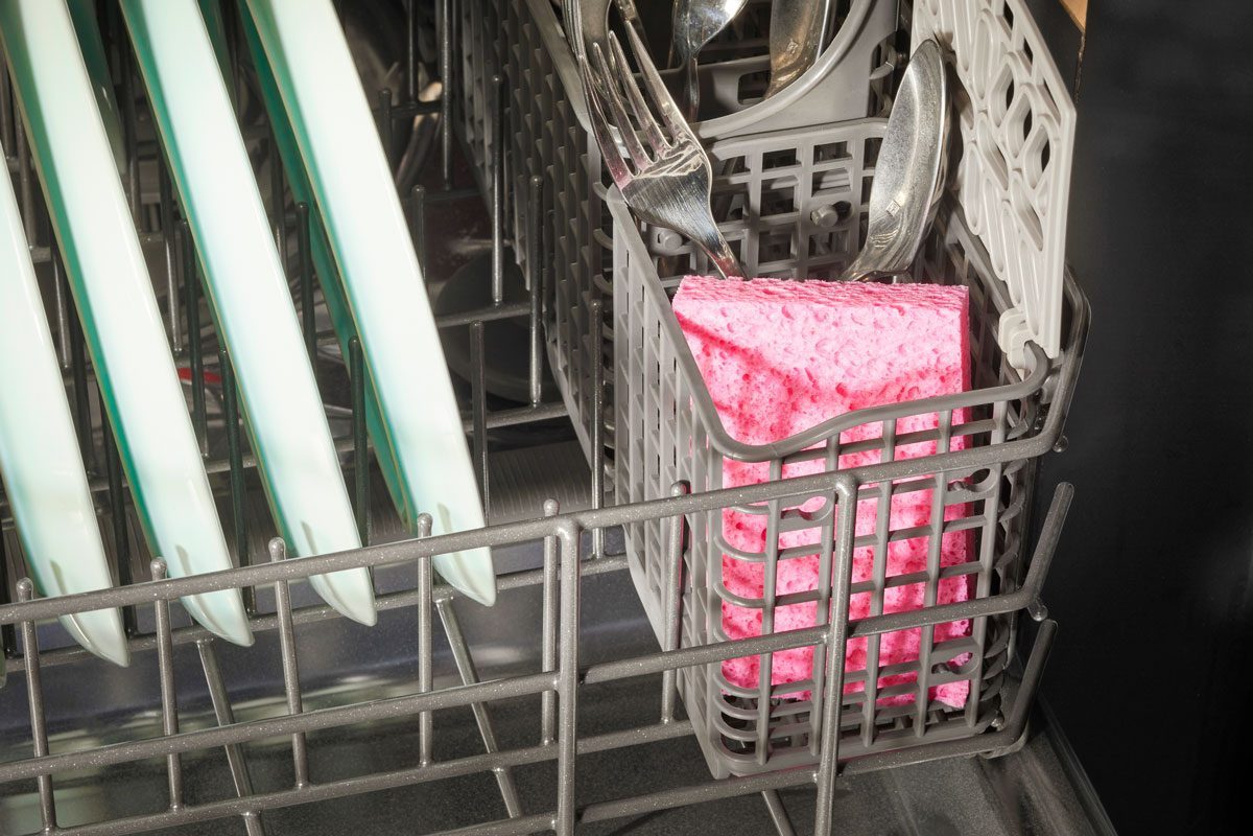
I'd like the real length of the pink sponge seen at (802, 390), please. 11.4 cm.
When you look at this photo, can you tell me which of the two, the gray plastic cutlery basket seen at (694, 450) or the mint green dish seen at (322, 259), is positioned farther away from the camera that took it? The mint green dish.
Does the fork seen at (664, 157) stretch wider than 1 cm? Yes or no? Yes.
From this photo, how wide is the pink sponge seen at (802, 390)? 6.6 cm.
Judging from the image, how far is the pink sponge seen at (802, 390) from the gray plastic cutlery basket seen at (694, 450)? 4.0 cm.
